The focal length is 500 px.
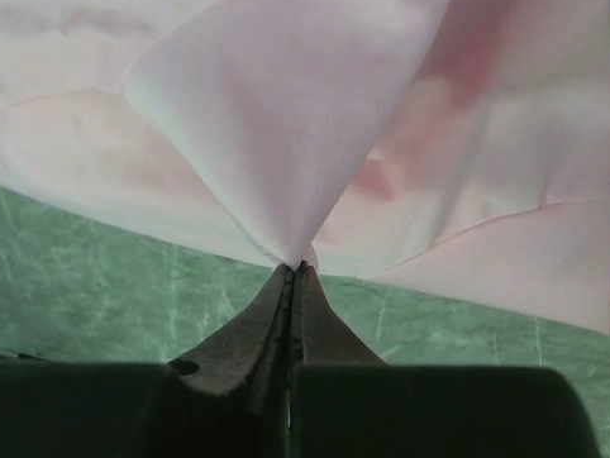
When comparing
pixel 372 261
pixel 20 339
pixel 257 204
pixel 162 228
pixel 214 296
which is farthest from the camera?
pixel 20 339

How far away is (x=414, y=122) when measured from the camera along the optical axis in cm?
22.5

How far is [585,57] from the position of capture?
0.19 m

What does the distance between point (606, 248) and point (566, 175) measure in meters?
0.04

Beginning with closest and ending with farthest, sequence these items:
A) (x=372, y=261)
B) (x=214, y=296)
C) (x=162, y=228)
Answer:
(x=372, y=261)
(x=162, y=228)
(x=214, y=296)

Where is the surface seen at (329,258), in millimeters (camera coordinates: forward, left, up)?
(273, -14, -16)

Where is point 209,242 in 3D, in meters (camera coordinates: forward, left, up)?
(0.307, 0.059, -0.008)

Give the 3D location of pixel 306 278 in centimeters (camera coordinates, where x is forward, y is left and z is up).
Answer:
(12.8, -0.1, -1.3)

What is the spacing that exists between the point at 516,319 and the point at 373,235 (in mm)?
92

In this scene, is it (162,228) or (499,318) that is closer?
(499,318)

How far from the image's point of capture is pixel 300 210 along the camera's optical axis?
5.99 inches

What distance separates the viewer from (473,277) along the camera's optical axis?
0.803 ft

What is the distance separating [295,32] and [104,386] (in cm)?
16.0

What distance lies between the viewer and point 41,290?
487mm

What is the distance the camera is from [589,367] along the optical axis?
0.27 meters

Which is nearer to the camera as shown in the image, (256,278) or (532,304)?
(532,304)

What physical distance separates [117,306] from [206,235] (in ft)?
0.61

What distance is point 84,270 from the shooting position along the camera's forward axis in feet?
1.42

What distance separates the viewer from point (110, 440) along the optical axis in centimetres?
3.1

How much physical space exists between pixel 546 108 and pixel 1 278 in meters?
0.52

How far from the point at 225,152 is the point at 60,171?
0.24 metres

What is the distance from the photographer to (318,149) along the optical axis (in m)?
0.16
